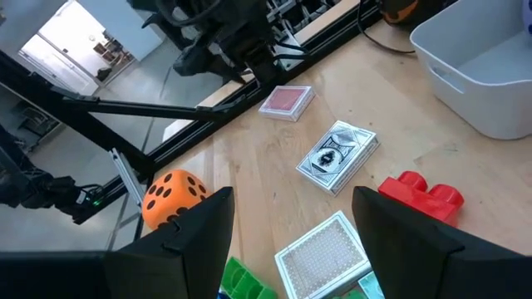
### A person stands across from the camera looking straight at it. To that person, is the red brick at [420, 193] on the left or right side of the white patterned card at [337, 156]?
left

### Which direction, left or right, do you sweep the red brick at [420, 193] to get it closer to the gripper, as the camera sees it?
left

